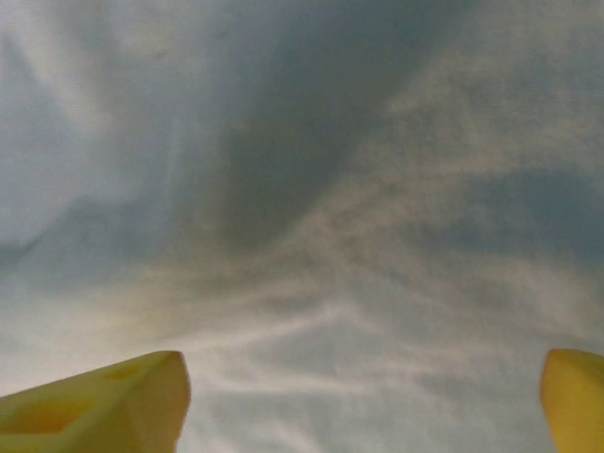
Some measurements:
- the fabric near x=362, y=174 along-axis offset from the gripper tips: 3.1 cm
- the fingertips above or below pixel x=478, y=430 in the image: above
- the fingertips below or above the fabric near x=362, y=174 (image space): below
